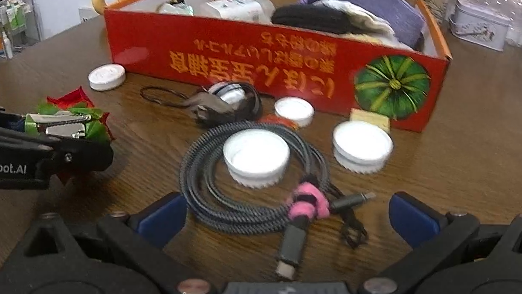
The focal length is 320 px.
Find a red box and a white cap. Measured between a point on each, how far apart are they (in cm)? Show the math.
Red box: pixel (272, 73), depth ≈ 26.2 cm
White cap: pixel (256, 157), depth ≈ 19.6 cm
Gap in the image plane ≈ 6.1 cm
Depth gap = 26.2 − 19.6 = 6.6 cm
Total distance = √(gap in the image plane² + depth gap²) = √(6.1² + 6.6²) = 9.0 cm
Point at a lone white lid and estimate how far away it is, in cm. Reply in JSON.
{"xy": [105, 76], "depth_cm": 28.3}
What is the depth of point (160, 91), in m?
0.282
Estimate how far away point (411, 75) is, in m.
0.228
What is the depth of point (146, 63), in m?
0.295
